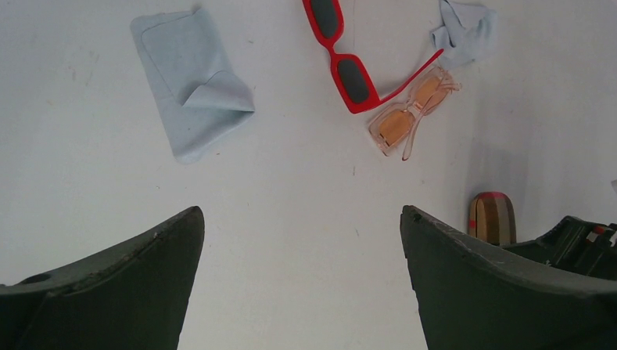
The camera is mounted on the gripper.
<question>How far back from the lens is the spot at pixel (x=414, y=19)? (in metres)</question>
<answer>Roughly 0.435 m</answer>
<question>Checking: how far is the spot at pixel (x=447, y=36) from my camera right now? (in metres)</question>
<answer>Roughly 0.446 m</answer>
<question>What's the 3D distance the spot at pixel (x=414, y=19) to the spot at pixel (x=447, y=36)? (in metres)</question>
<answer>Roughly 0.052 m</answer>
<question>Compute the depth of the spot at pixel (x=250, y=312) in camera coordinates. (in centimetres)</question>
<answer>Roughly 32.5 cm</answer>
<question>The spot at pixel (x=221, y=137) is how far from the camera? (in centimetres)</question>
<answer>Roughly 31.9 cm</answer>
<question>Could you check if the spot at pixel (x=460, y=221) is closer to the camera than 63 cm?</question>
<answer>Yep</answer>
